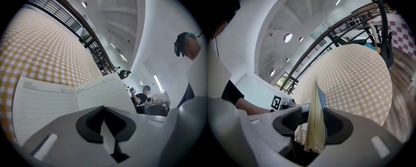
I'm trying to figure out if pixel 76,77 or pixel 69,41 is closer to the camera. Which? Reply in plain English. I'd say pixel 76,77.
Which has the lower depth value, pixel 144,72 or pixel 77,75? Reply in plain English. Pixel 77,75 is closest.
How far apart are pixel 91,41 and pixel 141,57 in real space, point to point? [inches] Reply in plain English. Around 127.3 inches.
Say the depth of pixel 146,72. [inches] Reply in plain English. 153.0 inches.
Give me the direct distance from pixel 76,77 to pixel 144,72. [inches] Reply in plain English. Approximately 230.1 inches.
